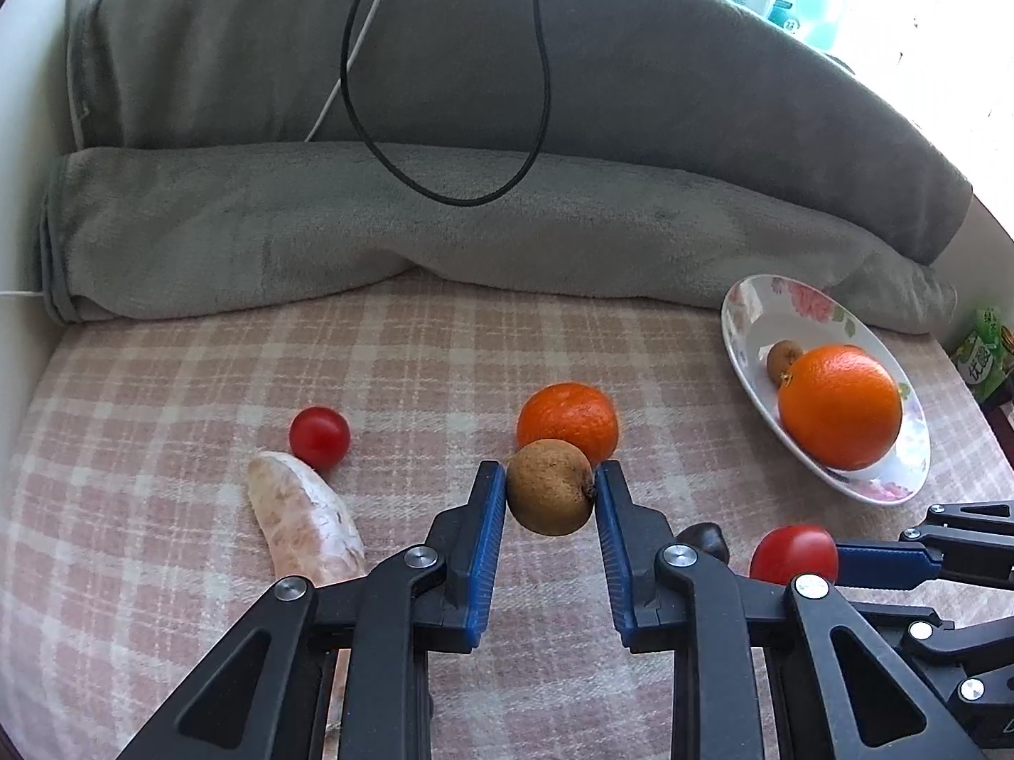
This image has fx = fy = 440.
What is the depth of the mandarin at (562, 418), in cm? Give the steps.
Actual span: about 4.0 cm
Endpoints: (521, 408), (619, 432)
Apparent span = sqrt((619 - 521)^2 + (432 - 408)^2) = 101 px
Depth = focal length * actual span / apparent span = 440 * 4.0 / 101 = 17.4 cm
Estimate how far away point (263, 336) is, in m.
0.189
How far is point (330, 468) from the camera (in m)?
0.157
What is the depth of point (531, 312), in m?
0.246
